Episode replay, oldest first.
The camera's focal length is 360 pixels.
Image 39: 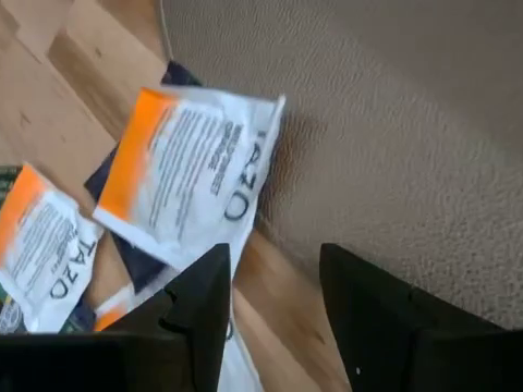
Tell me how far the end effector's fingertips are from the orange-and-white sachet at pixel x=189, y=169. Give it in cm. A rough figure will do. 5 centimeters
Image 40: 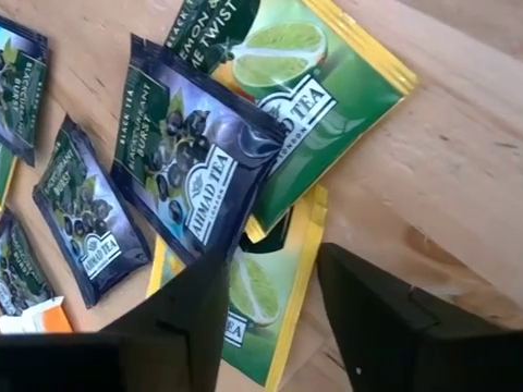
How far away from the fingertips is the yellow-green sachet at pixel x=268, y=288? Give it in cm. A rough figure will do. 1 centimeter
